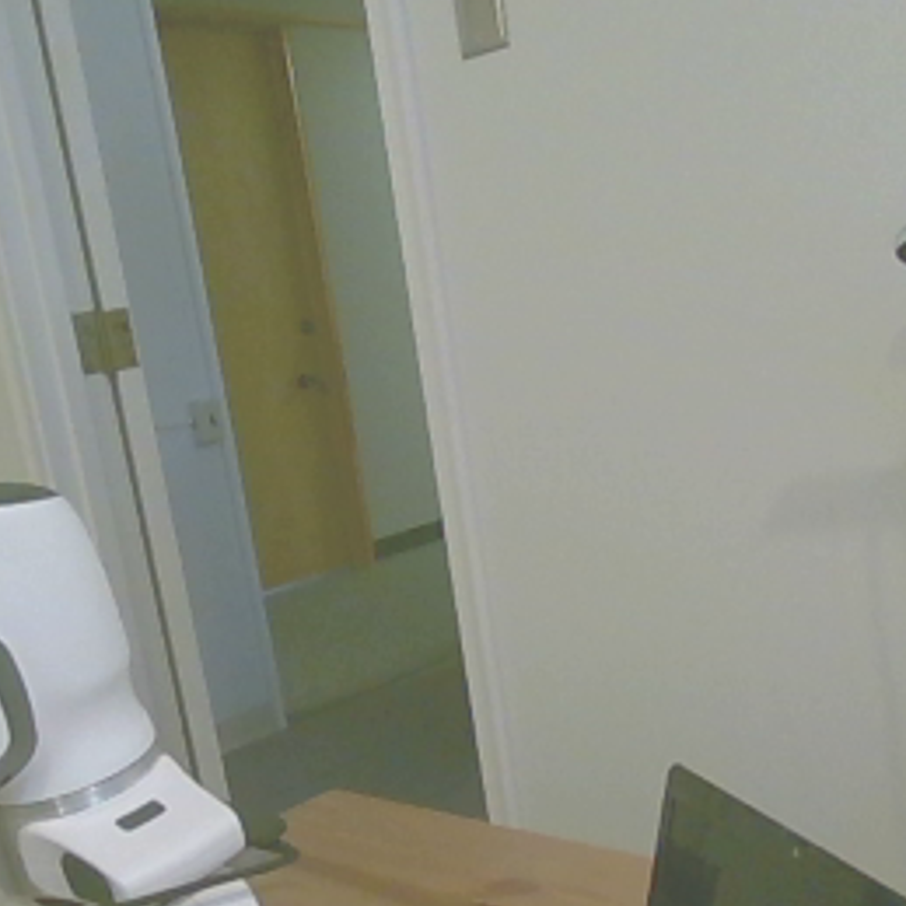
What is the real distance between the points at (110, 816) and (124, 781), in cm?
1.7
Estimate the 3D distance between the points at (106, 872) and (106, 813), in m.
0.034
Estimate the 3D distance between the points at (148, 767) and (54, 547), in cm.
11.0
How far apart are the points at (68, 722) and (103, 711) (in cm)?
1.7
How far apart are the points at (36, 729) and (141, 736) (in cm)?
6.2
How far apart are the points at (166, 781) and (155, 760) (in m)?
0.012
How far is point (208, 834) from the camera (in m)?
0.597
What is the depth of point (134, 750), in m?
0.615
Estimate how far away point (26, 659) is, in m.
0.571
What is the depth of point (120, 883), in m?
0.571
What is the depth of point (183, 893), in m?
0.595
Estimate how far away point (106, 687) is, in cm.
60.1
